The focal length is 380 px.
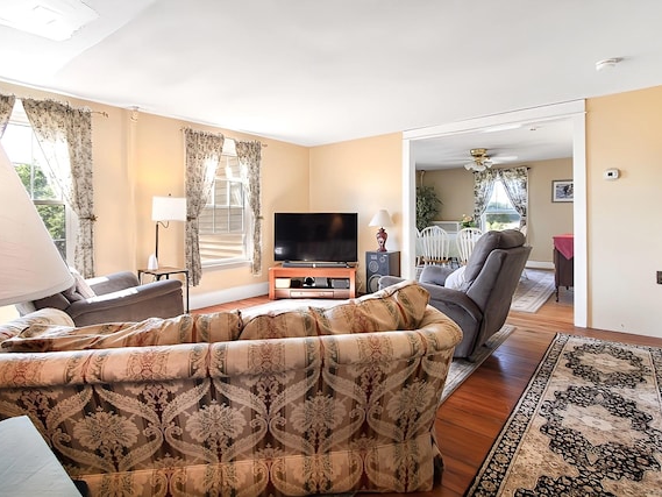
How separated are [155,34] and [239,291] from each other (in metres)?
3.50

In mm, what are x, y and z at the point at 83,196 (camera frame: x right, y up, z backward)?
(-2405, 509, -3731)

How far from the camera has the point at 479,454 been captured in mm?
1775

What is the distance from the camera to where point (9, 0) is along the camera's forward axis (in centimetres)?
203

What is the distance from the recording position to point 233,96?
3.69 metres

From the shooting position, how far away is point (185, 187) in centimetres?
458

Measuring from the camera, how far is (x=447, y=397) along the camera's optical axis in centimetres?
236

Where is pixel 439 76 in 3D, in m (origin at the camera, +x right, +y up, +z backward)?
(0.92, 1.46, -3.17)

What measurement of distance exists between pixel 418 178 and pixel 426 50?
6.77 meters

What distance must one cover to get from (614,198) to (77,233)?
5.26m

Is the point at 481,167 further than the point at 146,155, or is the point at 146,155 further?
the point at 481,167

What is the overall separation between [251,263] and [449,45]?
3840 mm

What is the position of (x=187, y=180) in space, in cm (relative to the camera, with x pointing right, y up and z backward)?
(-172, 81, -458)

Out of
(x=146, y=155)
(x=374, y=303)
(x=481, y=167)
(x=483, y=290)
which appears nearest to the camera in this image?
(x=374, y=303)

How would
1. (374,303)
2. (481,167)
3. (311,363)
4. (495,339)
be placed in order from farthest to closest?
1. (481,167)
2. (495,339)
3. (374,303)
4. (311,363)

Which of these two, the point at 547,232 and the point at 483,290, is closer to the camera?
the point at 483,290

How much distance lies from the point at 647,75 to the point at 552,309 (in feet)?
8.57

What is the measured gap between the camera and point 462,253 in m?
6.10

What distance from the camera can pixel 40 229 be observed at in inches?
28.5

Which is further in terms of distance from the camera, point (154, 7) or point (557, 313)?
point (557, 313)

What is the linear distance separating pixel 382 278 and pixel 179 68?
7.59 feet

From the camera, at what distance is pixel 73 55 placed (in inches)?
109

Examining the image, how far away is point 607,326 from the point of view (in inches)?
143
